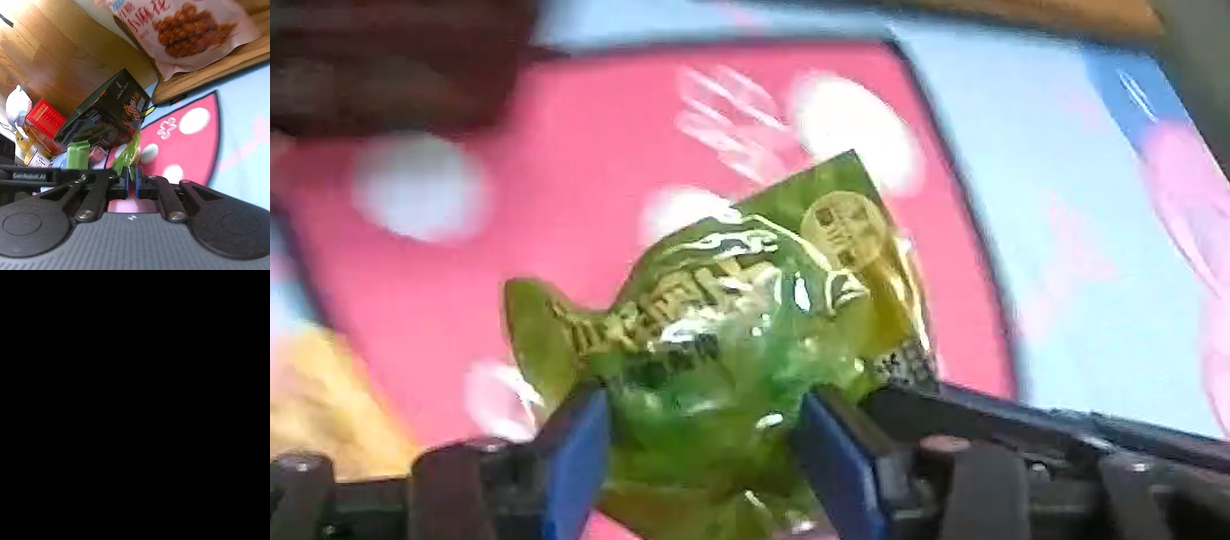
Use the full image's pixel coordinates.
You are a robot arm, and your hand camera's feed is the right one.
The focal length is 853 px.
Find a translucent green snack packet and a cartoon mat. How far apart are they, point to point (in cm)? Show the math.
Translucent green snack packet: at (723, 315), depth ≈ 15.3 cm
Cartoon mat: at (643, 154), depth ≈ 20.8 cm
Difference in the image plane ≈ 3.8 cm
Depth difference = 20.8 − 15.3 = 5.5 cm
Distance = √(difference in the image plane² + depth difference²) = √(3.8² + 5.5²) = 6.7 cm
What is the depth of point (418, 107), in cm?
17.6
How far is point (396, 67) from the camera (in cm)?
16.3
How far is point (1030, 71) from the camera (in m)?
0.313
